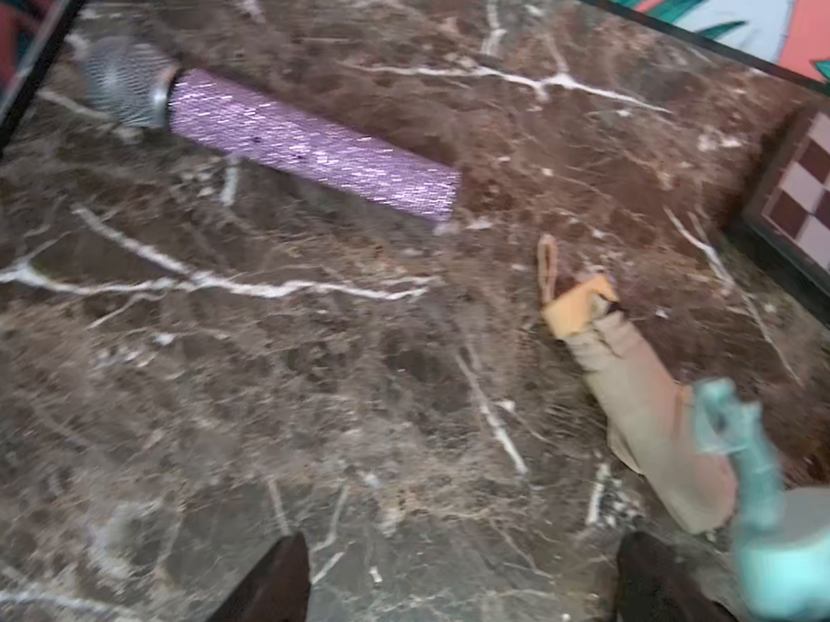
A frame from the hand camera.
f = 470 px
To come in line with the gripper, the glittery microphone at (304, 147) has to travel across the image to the right.
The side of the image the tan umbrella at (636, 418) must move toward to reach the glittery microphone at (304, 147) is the left.
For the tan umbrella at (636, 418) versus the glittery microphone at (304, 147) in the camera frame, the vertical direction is down.
